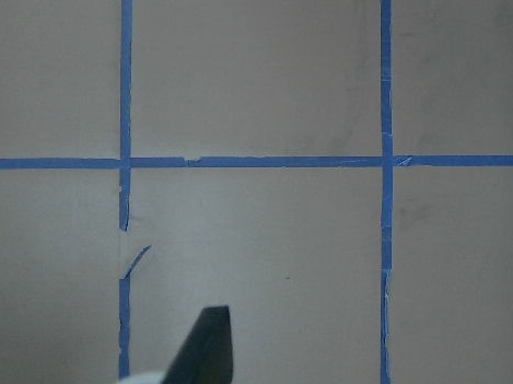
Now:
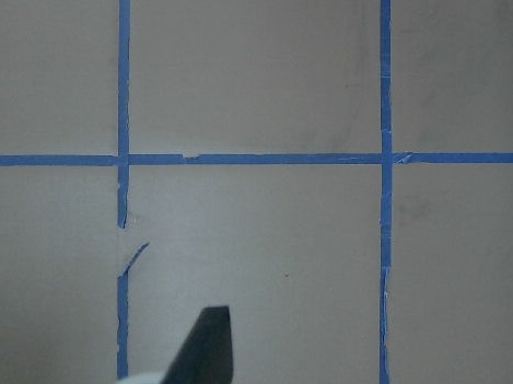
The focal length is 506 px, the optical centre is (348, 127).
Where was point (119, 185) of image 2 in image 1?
[121, 188]
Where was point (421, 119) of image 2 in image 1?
[421, 122]
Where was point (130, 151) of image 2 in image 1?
[132, 154]
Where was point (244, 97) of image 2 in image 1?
[245, 101]
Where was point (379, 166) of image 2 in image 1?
[379, 169]
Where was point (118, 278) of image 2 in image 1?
[120, 280]
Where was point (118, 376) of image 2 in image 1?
[120, 377]
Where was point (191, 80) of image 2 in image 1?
[193, 83]
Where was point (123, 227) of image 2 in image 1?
[124, 229]
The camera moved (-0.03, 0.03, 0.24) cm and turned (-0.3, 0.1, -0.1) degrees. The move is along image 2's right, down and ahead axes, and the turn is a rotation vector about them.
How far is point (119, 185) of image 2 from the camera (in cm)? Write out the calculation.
Match in image 1: (121, 188)
Lens distortion: small
Without the rotation = (121, 188) rotated by (0.3, -0.1, 0.1) degrees = (120, 185)
Shift in x = 120 - 119 = 1 px, too small to triangulate
Estimated depth ~ 47.2 cm
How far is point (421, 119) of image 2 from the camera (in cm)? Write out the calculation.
Match in image 1: (421, 122)
Lens distortion: small
Without the rotation = (421, 122) rotated by (0.3, -0.1, 0.1) degrees = (420, 119)
Shift in x = 420 - 421 = -1 px, too small to triangulate
Estimated depth ~ 48.0 cm
